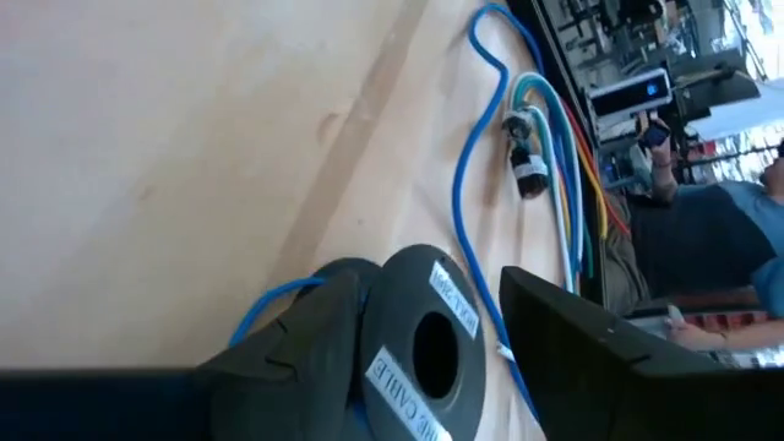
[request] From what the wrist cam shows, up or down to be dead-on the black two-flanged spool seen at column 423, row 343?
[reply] down
